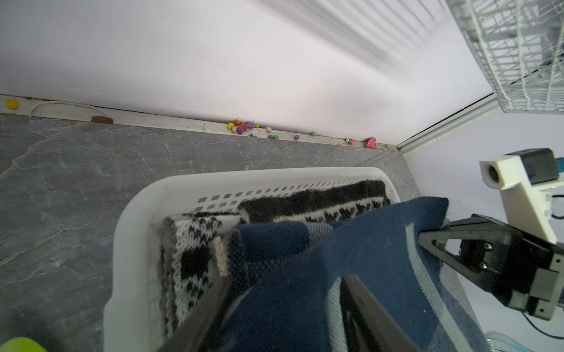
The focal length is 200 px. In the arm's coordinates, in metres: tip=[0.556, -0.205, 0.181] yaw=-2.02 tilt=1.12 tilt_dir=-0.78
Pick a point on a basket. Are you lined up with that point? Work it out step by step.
Basket: pixel (210, 192)
Where the gripper would land if lowered vertically: (199, 294)
Error right in the image: about -0.030 m, after correcting for the viewing angle (in raw pixels, the point is right of the landing spot)
Error up in the image: about 0.062 m
Image right, in the arm's axes = (cos(yaw), sin(yaw)) = (cos(-2.02), sin(-2.02)) = (-0.434, -0.901)
Image up, in the arm's axes = (-sin(yaw), cos(yaw)) = (0.901, -0.434)
Move = error right * image right + error up * image up = -0.030 * (-0.434, -0.901) + 0.062 * (0.901, -0.434) = (0.069, 0.000) m
Target = tip + move = (0.556, -0.205) + (0.069, 0.000) = (0.625, -0.205) m
Length of the move = sqrt(0.069^2 + 0.000^2) = 0.069 m
Lined up (within 0.02 m)? 0.069 >= 0.02, so no
